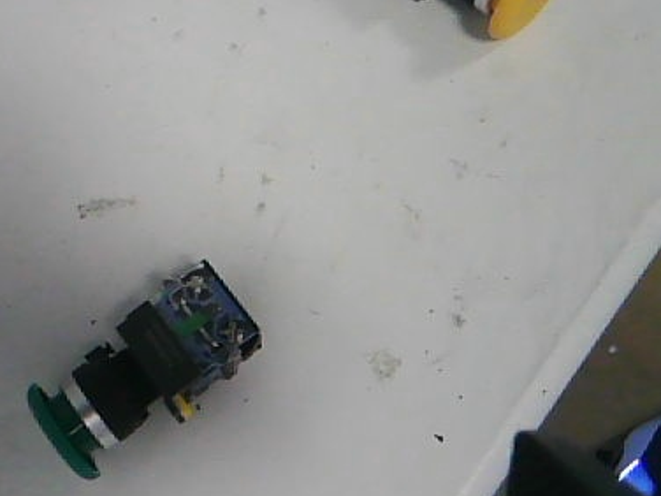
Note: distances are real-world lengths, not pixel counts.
A straight line from the point at 213,305 to the point at 355,361 would be six centimetres long.
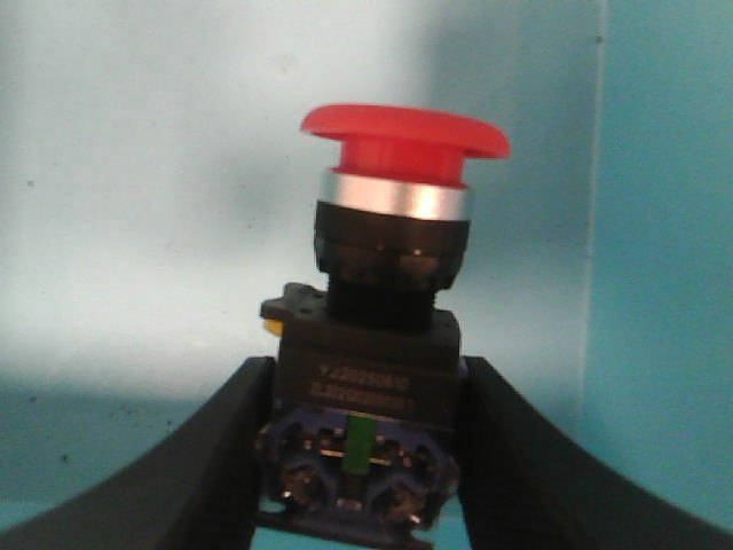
A straight line from the point at 597,226 to the point at 409,112 would be thirteen centimetres long.
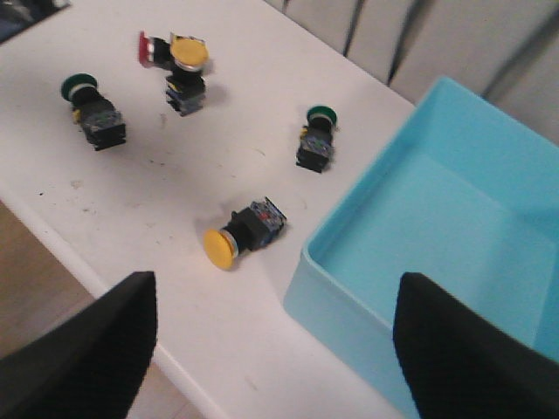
A straight line from the point at 173,226 to the point at 373,347 would be twenty-one centimetres long.
